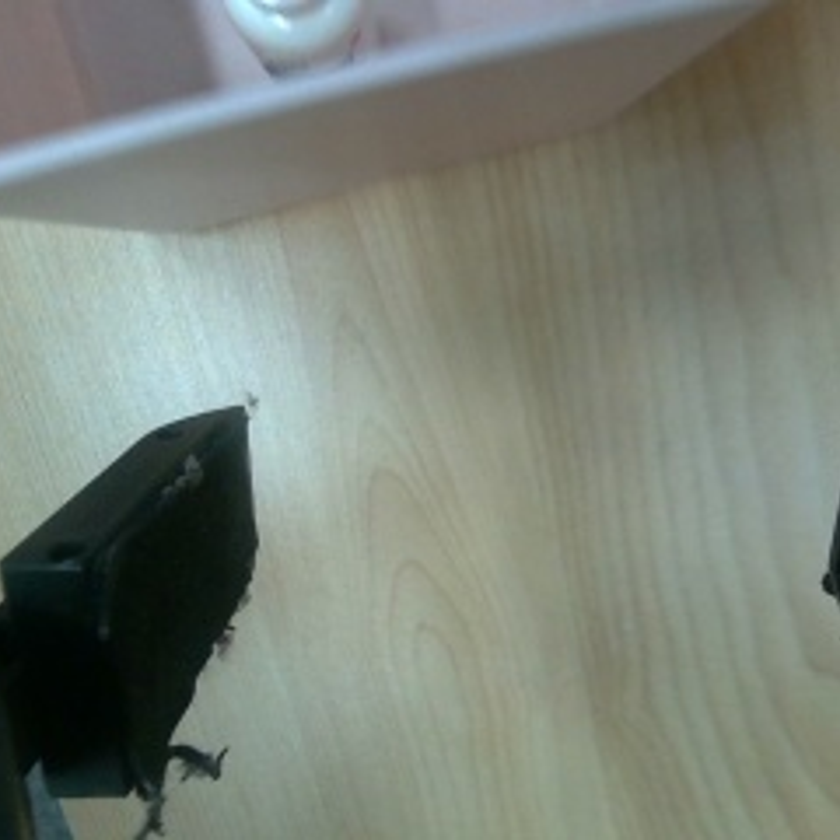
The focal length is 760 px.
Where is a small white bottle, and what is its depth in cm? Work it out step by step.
Pixel: (295, 40)
Edges: (246, 38), (358, 38)
Apparent span = 358 - 246 = 112 px
Real span ≈ 2.3 cm
Distance from the camera = focal length * real span / apparent span = 760 * 2.3 / 112 = 15.6 cm
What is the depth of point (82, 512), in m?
0.07
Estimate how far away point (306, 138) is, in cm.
11.2
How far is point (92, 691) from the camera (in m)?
0.07
